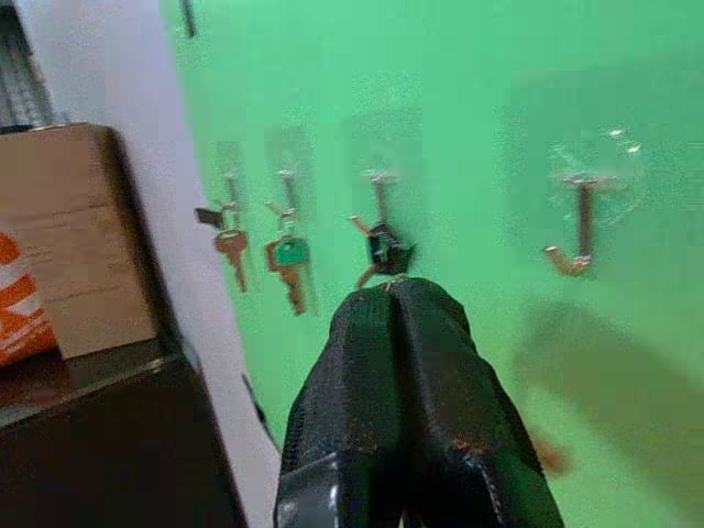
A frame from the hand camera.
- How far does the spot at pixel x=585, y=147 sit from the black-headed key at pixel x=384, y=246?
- 0.084 m.
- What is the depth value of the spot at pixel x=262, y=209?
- 0.293 m.
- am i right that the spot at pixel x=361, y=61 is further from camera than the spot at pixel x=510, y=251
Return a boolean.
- True
